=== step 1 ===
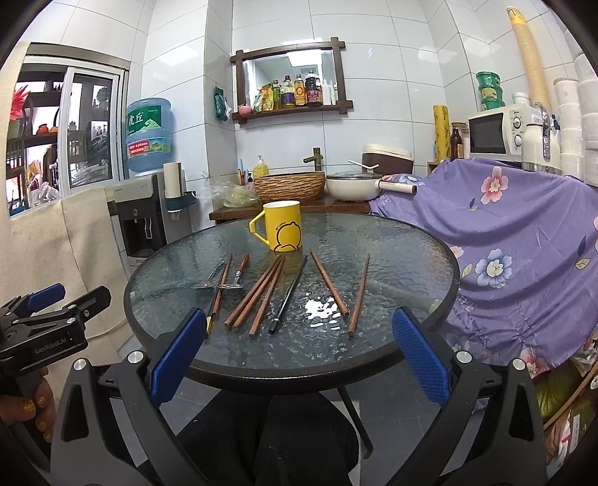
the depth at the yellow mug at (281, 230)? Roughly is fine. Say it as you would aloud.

Five hundred sixteen millimetres

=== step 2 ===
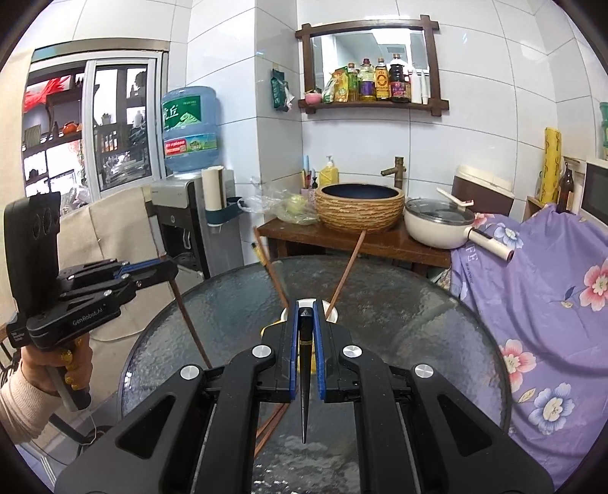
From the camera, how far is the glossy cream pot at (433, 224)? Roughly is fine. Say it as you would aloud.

Six hundred ninety-one millimetres

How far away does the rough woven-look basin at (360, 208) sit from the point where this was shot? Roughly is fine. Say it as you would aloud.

Eight hundred twenty millimetres

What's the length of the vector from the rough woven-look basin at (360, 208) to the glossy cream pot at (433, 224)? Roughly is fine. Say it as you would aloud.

Two hundred seventy millimetres

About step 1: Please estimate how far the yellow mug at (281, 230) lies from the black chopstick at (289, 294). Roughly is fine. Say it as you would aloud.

Two hundred millimetres

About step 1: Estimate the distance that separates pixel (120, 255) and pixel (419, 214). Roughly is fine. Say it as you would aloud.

One thousand five hundred seventeen millimetres

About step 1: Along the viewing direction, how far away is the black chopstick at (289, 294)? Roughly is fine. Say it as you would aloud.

Three hundred forty-eight millimetres

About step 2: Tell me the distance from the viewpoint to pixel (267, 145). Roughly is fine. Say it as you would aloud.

Nine hundred eighty-six millimetres

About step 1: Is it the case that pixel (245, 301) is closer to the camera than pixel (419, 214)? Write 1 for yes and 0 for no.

1

